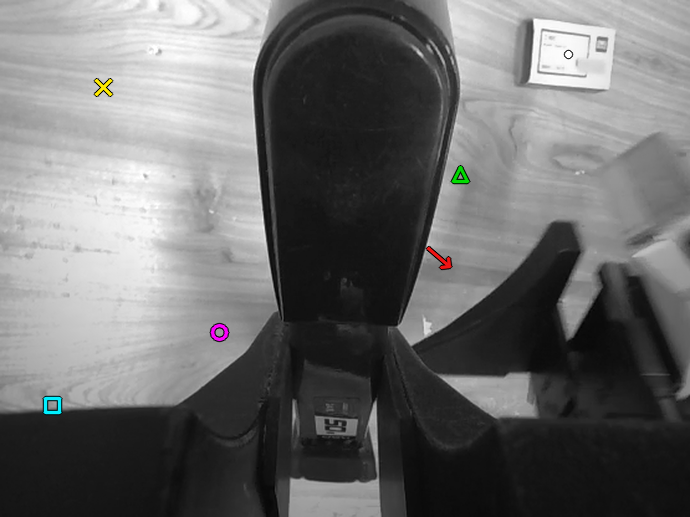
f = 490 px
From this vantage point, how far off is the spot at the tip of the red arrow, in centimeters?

33.2 cm.

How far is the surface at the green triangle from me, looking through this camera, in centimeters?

32.1 cm.

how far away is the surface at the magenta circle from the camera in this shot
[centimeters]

28.5 cm.

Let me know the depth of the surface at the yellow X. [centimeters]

24.1 cm.

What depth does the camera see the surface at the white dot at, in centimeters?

31.7 cm.

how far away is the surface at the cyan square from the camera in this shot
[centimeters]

26.1 cm.

